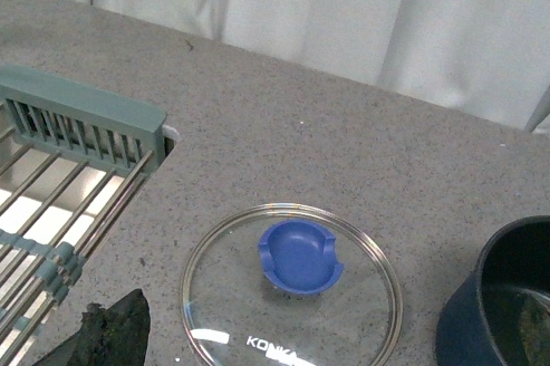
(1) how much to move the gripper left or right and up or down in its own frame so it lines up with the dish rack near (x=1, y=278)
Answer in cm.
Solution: Left by 27.3 centimeters, then down by 17.5 centimeters
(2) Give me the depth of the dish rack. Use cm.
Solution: 40.4 centimeters
